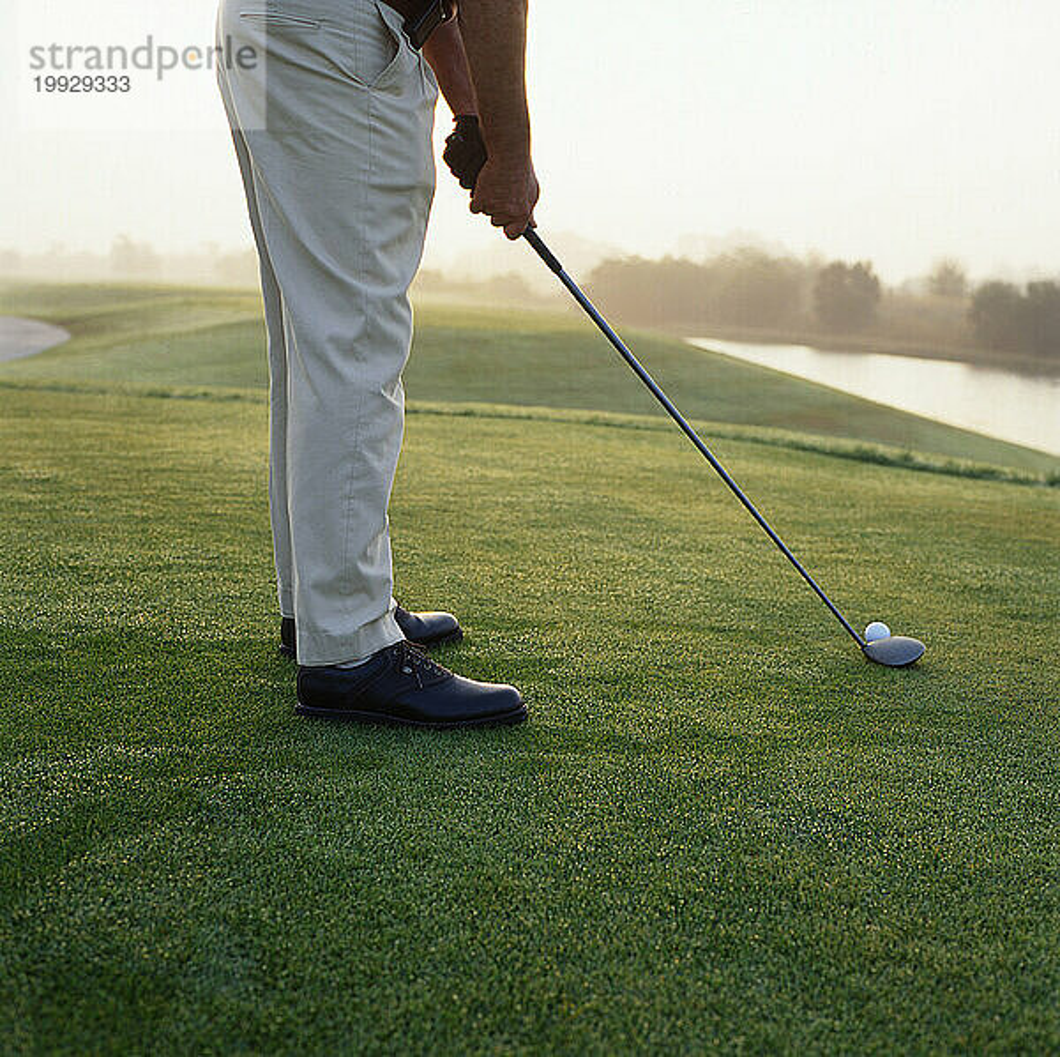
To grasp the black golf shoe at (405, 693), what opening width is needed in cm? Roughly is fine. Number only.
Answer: 11
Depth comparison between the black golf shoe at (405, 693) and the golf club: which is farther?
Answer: golf club
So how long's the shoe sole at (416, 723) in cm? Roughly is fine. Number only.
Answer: 30
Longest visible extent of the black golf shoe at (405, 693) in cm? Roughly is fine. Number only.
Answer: 29
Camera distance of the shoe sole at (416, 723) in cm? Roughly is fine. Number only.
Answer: 213
